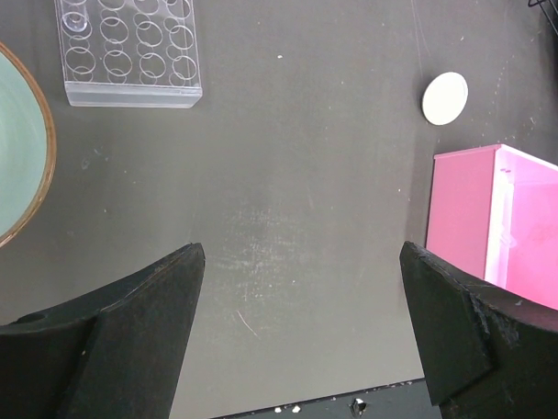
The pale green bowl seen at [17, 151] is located 6.0 in from the end effector's fingertips.
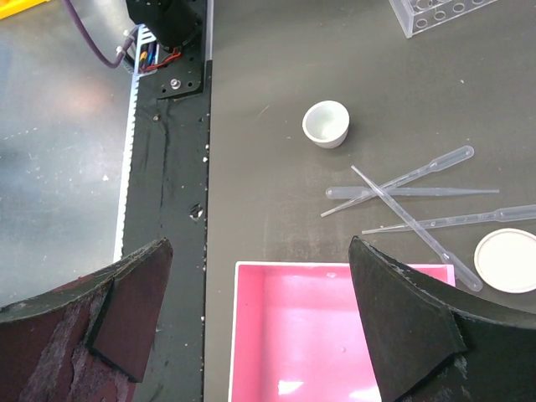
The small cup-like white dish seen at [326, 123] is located 9.2 in from the end effector's fingertips.
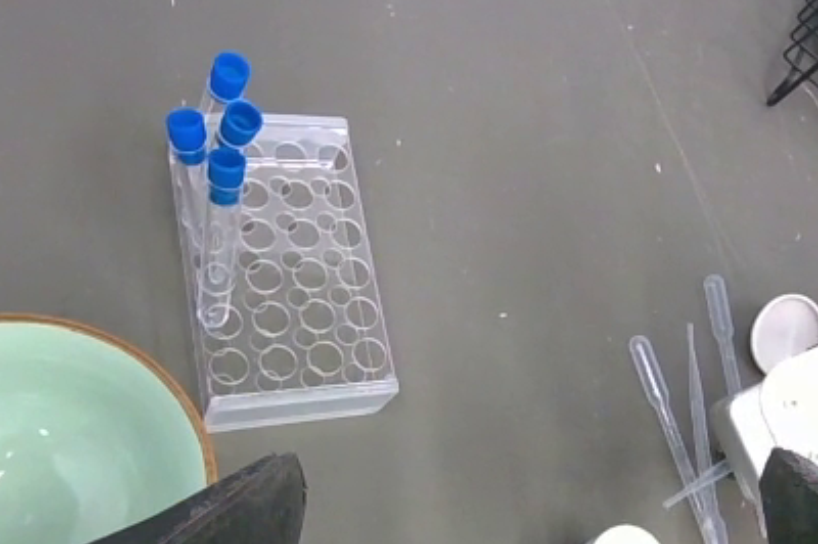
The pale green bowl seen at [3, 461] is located 8.8 in from the end effector's fingertips.
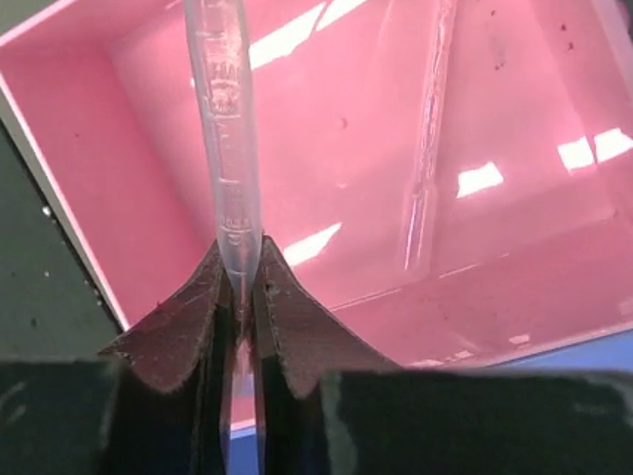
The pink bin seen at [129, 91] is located 4.9 in from the end effector's fingertips.
